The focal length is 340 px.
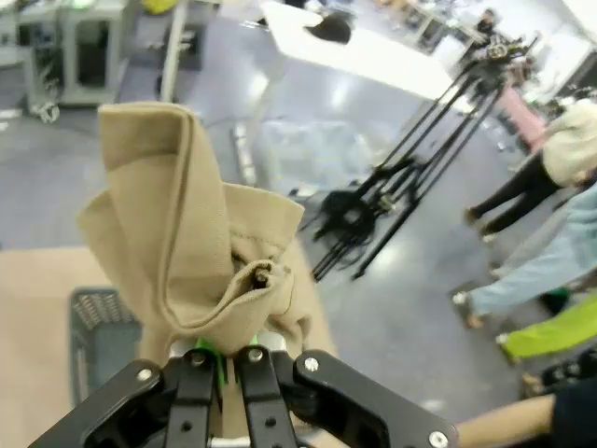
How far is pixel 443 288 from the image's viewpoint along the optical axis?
2000 millimetres

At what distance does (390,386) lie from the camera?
4.952 feet

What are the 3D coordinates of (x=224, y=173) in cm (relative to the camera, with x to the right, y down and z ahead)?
(-42.3, -33.2, 188.2)

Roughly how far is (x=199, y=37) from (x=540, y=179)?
2764 mm

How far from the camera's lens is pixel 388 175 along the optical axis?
4.147ft

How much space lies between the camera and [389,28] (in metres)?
5.321

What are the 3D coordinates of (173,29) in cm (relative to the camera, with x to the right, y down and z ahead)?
(-66.9, -107.5, 149.8)

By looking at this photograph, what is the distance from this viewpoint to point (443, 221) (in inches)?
93.97

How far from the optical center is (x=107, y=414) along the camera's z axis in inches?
2.77

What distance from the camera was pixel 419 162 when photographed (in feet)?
3.674

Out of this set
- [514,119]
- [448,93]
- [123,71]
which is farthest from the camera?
[514,119]

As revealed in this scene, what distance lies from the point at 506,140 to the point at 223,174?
12.281 ft

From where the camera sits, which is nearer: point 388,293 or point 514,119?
point 388,293

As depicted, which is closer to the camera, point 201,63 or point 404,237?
point 404,237

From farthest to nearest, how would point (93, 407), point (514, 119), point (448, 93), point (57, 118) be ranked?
point (514, 119) > point (57, 118) > point (448, 93) > point (93, 407)

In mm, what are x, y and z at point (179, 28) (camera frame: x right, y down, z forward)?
(-635, -1082, 1509)

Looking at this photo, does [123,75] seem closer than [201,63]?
Yes

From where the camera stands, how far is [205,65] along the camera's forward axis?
8.073 feet

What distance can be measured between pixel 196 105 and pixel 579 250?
2.403 m

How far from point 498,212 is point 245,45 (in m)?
2.813

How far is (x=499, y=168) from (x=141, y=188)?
411.6cm

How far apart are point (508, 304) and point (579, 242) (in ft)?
1.970

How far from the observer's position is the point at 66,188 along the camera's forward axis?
143.8cm
